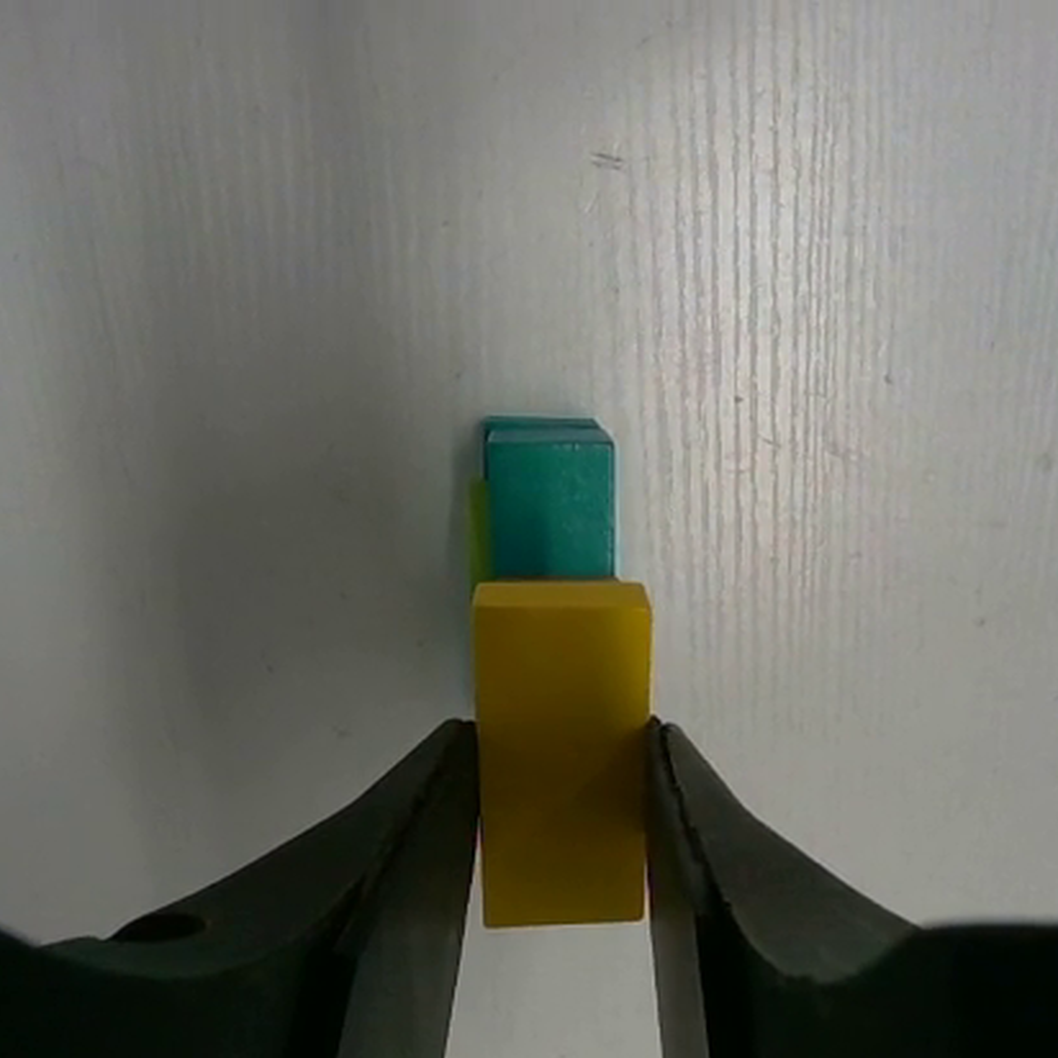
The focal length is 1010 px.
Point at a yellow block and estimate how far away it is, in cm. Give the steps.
Pixel: (561, 648)
Opposite edges: (562, 581), (562, 923)
Size in pixels = 923 - 581 = 342 px
Physical size ≈ 5.2 cm
Depth = focal length * physical size / size in pixels = 1010 * 5.2 / 342 = 15.4 cm
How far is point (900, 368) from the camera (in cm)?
22.7
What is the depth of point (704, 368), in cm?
22.4
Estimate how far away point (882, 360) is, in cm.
22.6
